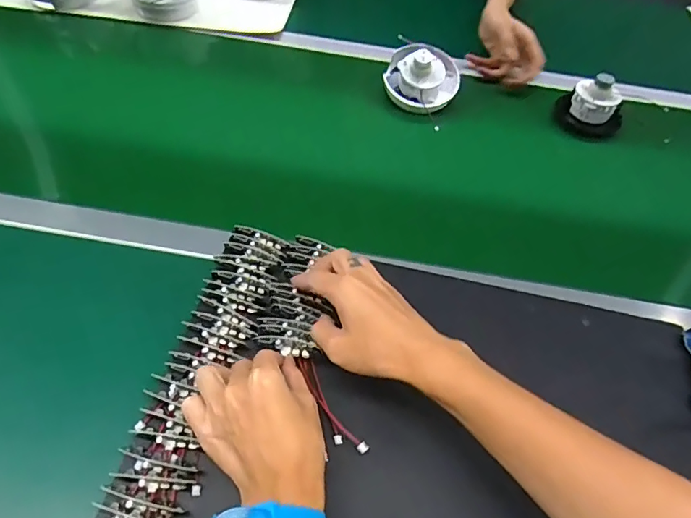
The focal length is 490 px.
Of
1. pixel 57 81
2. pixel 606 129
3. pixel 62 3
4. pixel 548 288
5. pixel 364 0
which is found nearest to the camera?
pixel 548 288

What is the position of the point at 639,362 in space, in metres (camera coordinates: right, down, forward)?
(0.284, 0.100, 0.470)

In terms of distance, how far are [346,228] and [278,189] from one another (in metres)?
0.151

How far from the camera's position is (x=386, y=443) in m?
0.408

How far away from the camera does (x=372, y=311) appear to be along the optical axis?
0.368 meters

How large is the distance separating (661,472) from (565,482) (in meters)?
0.055

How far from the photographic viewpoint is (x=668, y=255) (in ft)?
2.504

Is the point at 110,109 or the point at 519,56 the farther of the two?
the point at 110,109

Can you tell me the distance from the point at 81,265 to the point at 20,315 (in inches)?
3.10

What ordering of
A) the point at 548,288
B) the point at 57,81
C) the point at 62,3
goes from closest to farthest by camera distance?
the point at 548,288
the point at 62,3
the point at 57,81

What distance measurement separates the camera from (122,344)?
0.580 metres

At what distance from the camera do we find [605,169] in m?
0.716

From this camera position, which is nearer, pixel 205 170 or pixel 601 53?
pixel 205 170

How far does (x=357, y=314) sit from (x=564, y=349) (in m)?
0.248

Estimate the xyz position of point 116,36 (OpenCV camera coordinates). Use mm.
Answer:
(-399, -389, 873)

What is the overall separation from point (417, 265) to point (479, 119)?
0.985 feet

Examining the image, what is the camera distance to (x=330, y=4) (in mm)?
1110

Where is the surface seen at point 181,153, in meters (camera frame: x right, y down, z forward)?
(-0.305, -0.197, 0.926)

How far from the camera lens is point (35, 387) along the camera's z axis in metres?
0.546

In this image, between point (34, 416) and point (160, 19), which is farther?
point (160, 19)

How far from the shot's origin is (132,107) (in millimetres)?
907

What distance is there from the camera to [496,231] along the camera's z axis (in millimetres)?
740

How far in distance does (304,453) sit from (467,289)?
26.4cm
